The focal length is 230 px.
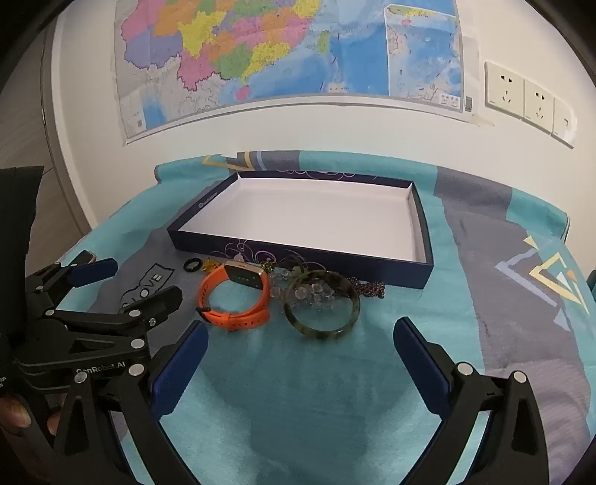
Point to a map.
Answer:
[291, 56]

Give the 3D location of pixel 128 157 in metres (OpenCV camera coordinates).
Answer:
(-0.585, -0.345, 0.571)

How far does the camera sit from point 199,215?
0.300m

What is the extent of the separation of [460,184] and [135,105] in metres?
0.841

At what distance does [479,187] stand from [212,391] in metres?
0.476

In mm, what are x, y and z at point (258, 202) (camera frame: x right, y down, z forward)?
(-61, -85, 336)

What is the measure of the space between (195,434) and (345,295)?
0.164 meters

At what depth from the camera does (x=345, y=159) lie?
376mm

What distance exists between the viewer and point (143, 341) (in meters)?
0.084

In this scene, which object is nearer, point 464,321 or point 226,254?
point 464,321

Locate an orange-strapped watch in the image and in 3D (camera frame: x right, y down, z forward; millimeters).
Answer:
[238,294], at (-56, 34, 207)

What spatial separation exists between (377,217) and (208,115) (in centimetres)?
42.6

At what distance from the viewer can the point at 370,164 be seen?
36.3 centimetres

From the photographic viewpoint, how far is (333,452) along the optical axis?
100 mm

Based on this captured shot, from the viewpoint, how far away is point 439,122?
28.4cm

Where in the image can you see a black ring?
[193, 264]

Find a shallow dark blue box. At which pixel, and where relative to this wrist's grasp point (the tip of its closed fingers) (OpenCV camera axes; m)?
[298, 254], offset (-0.002, -0.040, 0.077)

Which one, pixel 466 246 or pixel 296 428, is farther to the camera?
pixel 466 246

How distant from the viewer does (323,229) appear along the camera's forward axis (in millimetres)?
269

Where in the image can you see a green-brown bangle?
(322,304)

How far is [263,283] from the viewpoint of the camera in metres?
0.191

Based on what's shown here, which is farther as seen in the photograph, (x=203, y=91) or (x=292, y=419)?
(x=203, y=91)

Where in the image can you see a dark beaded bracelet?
(368,288)
